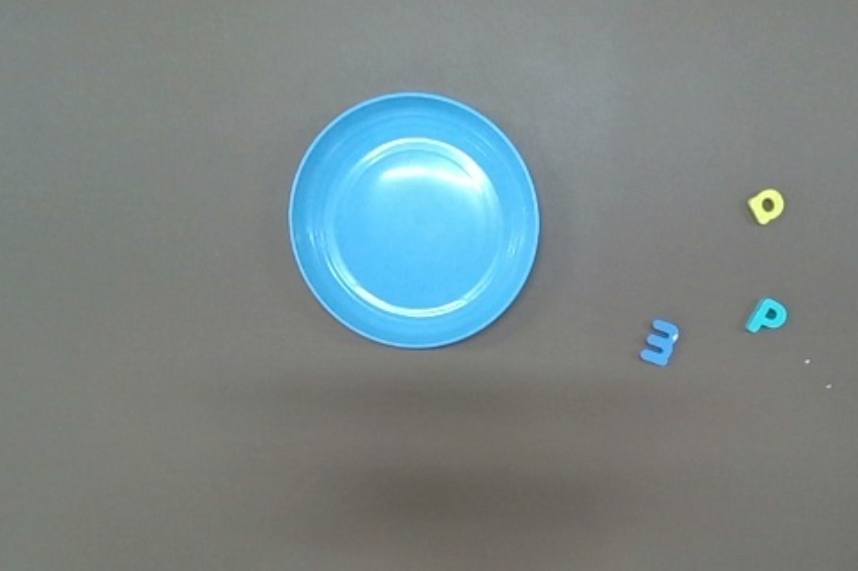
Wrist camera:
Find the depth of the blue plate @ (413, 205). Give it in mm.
562 millimeters
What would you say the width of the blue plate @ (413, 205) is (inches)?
7.7 inches
